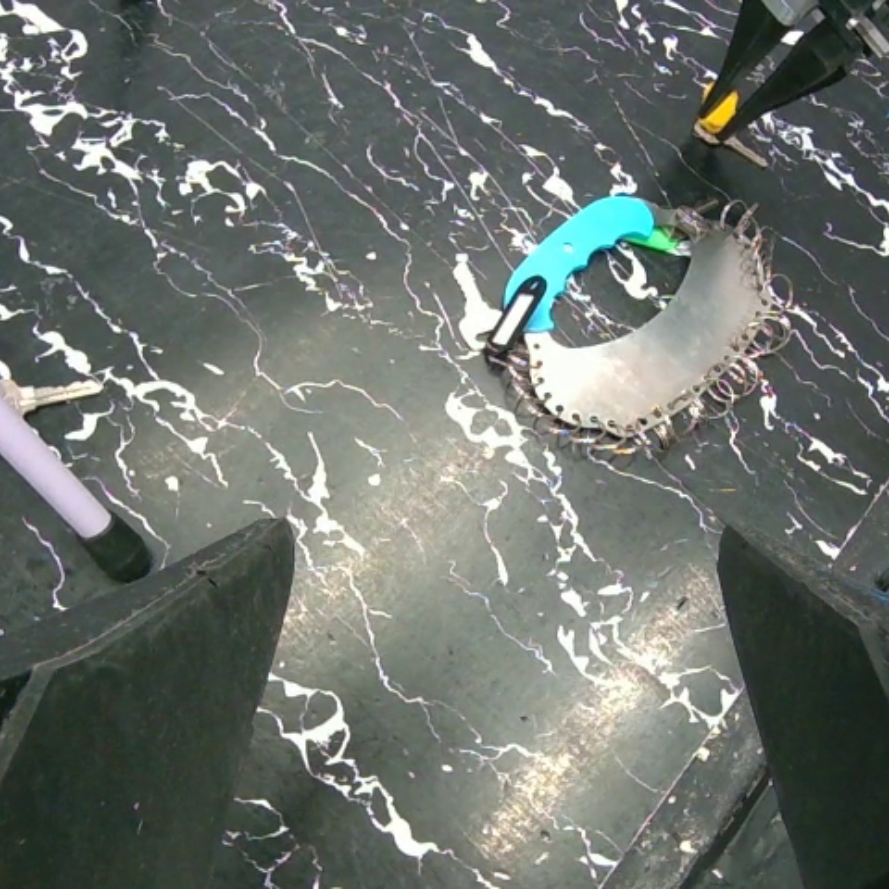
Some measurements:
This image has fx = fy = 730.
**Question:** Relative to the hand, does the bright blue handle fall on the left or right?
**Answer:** right

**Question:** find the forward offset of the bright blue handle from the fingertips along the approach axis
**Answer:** 11.4 in

